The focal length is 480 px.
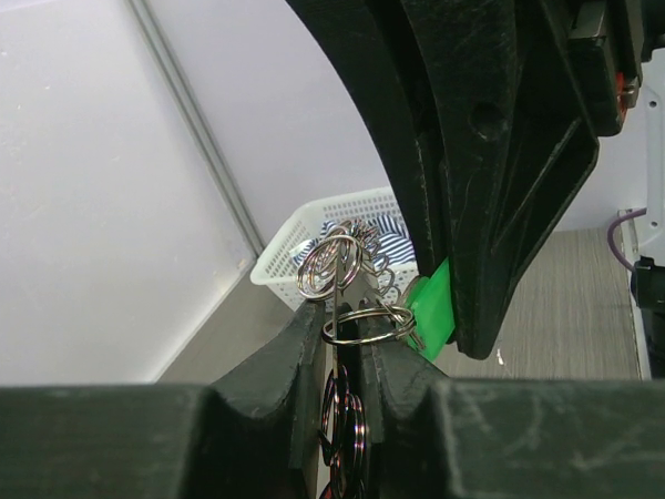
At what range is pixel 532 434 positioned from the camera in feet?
0.10

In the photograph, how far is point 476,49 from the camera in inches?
3.79

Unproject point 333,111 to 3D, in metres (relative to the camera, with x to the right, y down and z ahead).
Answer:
(0.002, -0.245, 0.850)

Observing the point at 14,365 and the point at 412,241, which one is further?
the point at 14,365

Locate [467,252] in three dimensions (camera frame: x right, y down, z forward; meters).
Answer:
(0.036, 0.001, 0.128)

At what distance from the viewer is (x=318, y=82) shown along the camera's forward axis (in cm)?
82.7

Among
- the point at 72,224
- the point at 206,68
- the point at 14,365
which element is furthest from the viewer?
the point at 206,68

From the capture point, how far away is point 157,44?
87.8 cm

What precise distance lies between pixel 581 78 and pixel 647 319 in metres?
0.48

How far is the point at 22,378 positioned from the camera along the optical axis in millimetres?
659

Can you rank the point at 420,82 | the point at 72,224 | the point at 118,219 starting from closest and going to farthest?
the point at 420,82 < the point at 72,224 < the point at 118,219

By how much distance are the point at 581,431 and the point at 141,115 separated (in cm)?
93.3

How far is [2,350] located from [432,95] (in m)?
0.72

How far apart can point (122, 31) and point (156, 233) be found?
1.155 ft

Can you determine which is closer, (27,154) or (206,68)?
(27,154)

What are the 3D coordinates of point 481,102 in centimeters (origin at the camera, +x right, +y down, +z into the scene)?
(3.3, -3.3, 10.5)

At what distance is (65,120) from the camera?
0.74m

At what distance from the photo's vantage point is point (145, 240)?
85.1cm

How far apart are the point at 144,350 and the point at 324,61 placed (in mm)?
580

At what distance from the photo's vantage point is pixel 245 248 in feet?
3.54

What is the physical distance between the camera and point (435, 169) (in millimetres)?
129

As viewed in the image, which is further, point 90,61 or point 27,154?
point 90,61
